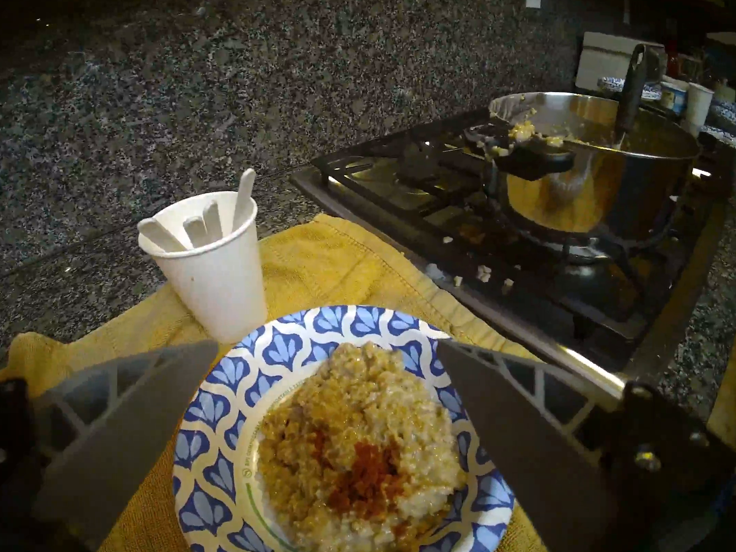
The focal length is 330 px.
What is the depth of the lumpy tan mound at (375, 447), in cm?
18.6
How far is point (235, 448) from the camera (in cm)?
19.3
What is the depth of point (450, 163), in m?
0.475
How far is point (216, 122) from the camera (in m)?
0.497
